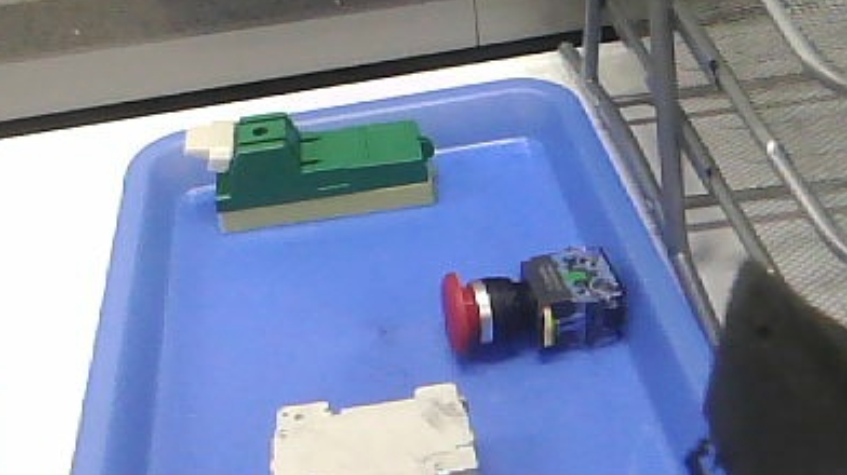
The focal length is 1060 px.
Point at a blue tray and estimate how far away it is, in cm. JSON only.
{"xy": [225, 329], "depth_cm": 51.7}
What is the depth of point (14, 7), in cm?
66.0
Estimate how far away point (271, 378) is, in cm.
48.5
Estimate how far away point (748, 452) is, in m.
0.10
